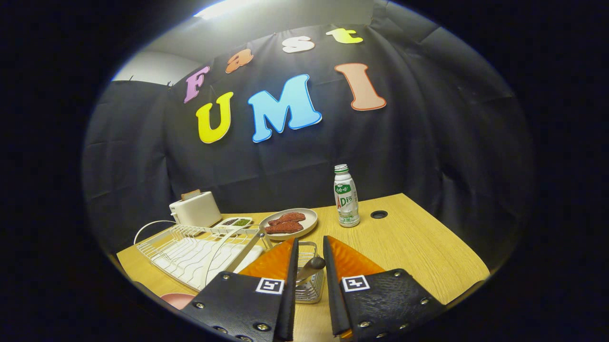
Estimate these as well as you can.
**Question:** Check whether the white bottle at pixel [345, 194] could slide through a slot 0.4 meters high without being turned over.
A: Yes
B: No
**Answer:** A

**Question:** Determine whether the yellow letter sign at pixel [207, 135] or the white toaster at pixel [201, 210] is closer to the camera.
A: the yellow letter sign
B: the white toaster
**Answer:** B

